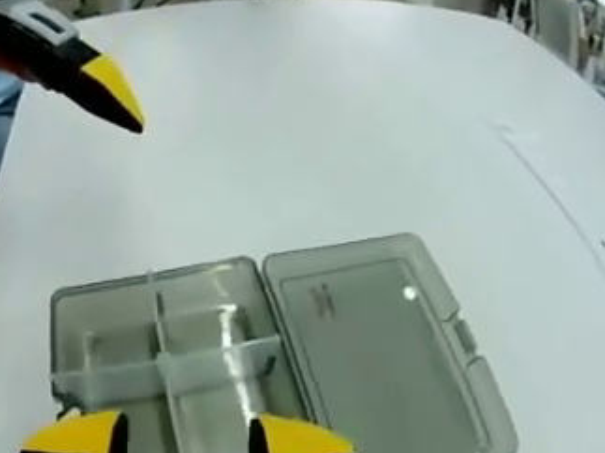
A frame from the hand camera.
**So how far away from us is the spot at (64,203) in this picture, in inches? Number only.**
11.0

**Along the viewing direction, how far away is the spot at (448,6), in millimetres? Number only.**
3292

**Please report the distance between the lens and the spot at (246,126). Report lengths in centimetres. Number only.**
37.8

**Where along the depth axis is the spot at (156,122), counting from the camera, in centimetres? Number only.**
36.6

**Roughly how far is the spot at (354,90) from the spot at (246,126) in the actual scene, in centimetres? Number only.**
16.0

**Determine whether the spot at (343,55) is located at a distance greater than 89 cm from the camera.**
Nope

